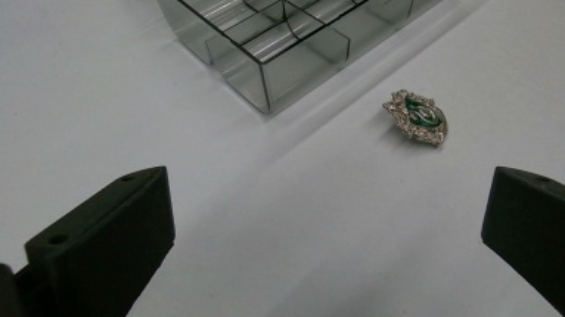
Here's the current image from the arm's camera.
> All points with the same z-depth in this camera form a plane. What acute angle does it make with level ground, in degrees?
34 deg
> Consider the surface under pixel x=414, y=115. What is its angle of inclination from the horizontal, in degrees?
15 deg
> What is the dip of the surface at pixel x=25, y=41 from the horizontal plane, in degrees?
0 deg
